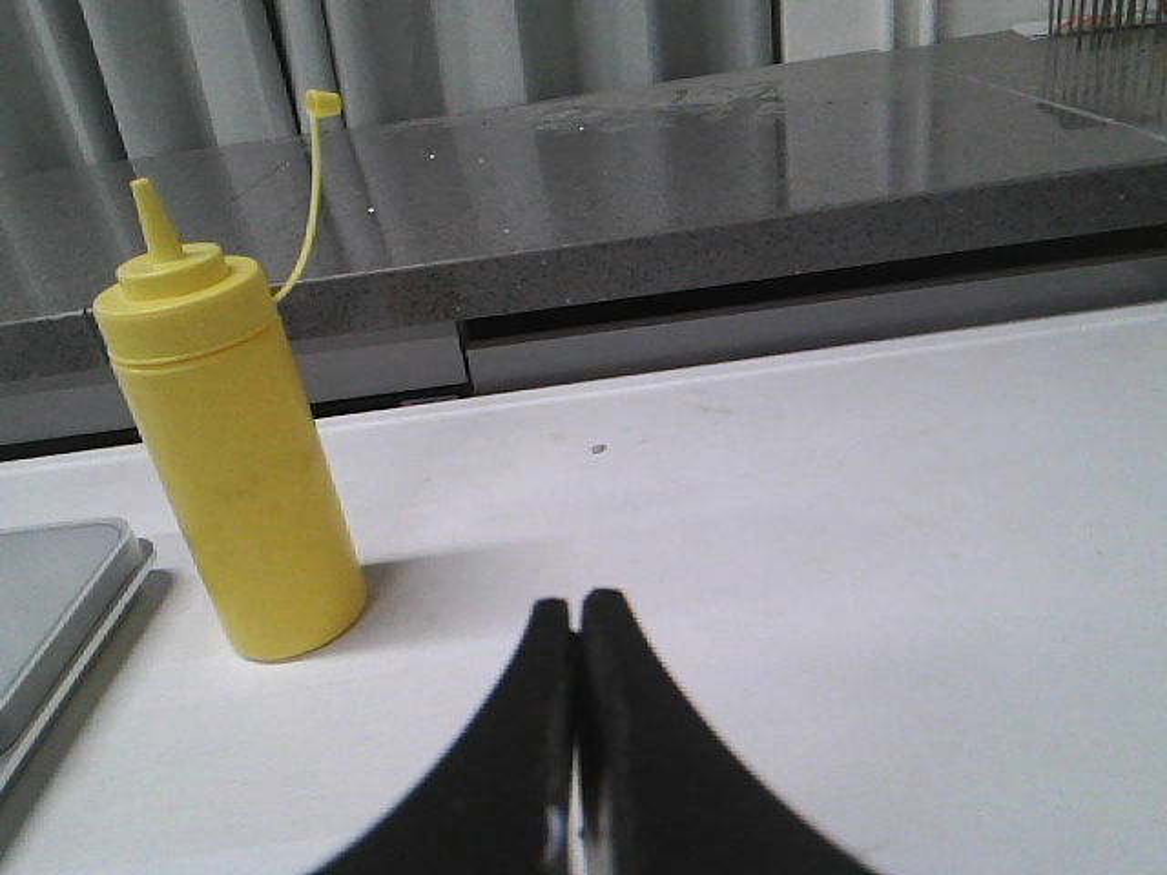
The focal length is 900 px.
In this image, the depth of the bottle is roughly 30.9 cm.
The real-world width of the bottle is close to 5.9 cm.
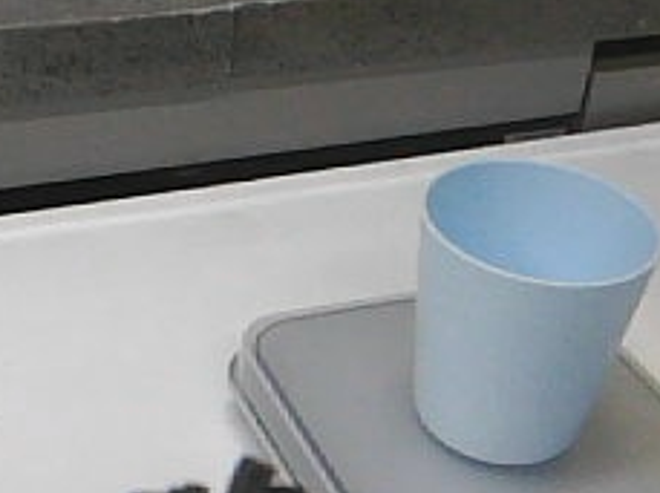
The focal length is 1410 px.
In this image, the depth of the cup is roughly 48.3 cm.
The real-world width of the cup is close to 6.5 cm.
